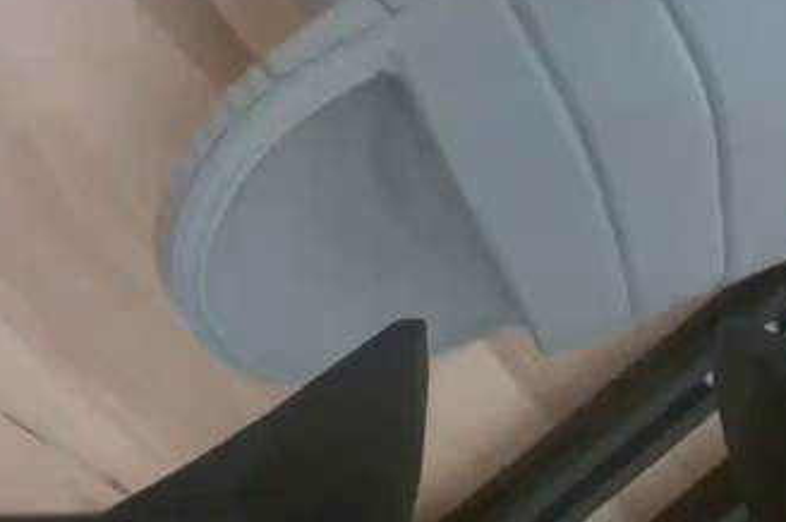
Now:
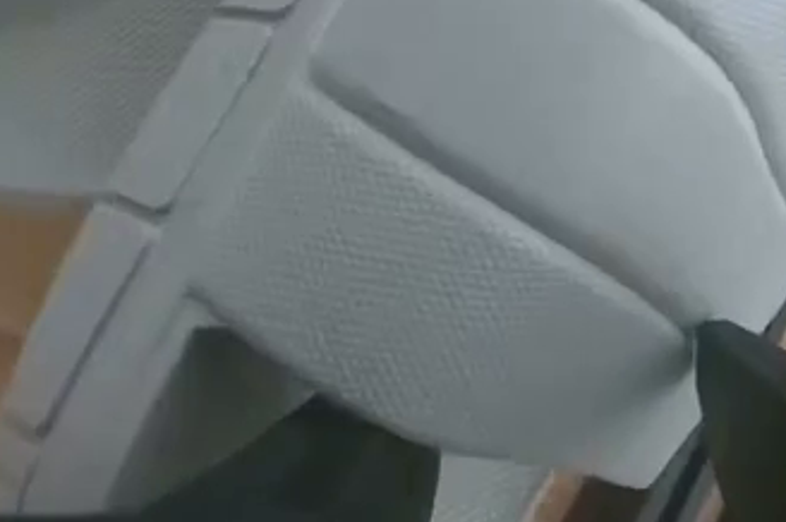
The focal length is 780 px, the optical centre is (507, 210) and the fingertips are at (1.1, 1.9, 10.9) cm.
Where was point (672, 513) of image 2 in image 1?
[648, 435]
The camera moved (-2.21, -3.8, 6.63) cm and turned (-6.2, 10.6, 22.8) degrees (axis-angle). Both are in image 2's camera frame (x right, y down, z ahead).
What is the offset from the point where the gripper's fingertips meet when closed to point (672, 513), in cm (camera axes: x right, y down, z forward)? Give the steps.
Match in image 1: (648, 435)
Lens distortion: small
Corrected for the turn = (648, 435) rotated by (6.2, -10.6, -22.8) degrees = (561, 303)
Disparity in y = 303 - 513 = -210 px
Pixels from centre = 303 - 210 = 93 px
Depth = (focal length * move down - pixels from centre * move ahead) / disparity = (780 * (-3.8) - 93 * 6.63) / (-210) = (-2964 - 616.59) / (-210) = -3580.59 / (-210) = 17.1 cm
Right of the camera = (x - centre x) * depth / focal length = (672 - 507) * 17.1 / 780 = 3.6 cm
Down from the camera = (y - centre y) * depth / focal length = (513 - 210) * 17.1 / 780 = 6.6 cm
From the fingertips = (right, down, depth) - fingertips = (3.6, 6.6, 17.1) - (1.1, 1.9, 10.9) = (2.5, 4.7, 6.2) cm
Would the fingertips close on that exact spot? no
